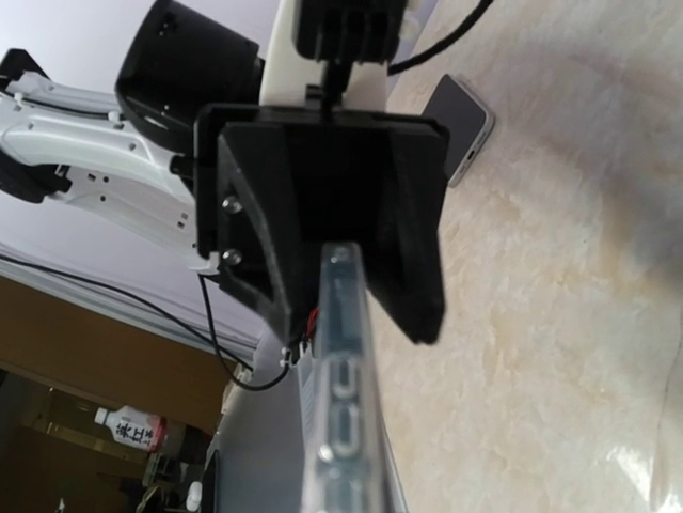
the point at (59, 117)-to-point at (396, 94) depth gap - 36.5 centimeters
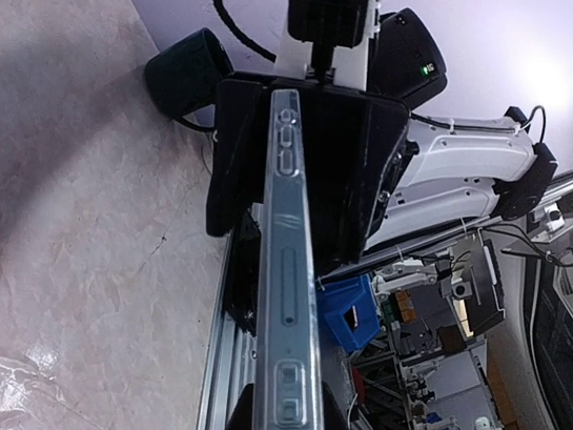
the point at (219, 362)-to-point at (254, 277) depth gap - 11.7 centimeters
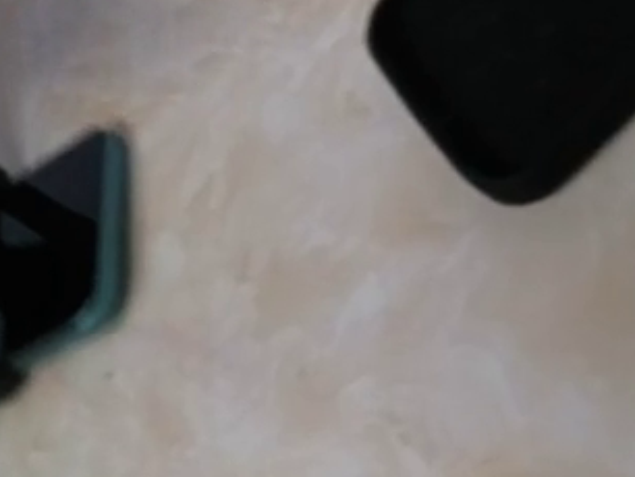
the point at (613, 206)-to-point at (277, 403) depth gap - 4.3 centimeters
